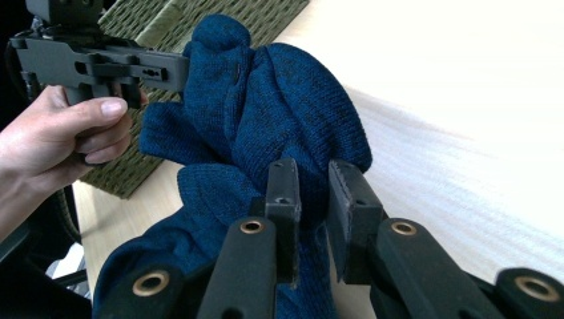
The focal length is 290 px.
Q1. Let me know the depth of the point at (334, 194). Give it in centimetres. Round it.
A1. 9 cm.

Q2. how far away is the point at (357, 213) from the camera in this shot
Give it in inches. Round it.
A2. 3 in.

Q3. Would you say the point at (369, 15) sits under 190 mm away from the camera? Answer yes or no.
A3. No.

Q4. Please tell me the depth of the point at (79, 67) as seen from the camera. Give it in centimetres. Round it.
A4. 20 cm.

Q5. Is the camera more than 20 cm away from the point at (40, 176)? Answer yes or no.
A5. Yes.

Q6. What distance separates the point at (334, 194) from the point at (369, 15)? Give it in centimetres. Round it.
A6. 30 cm.

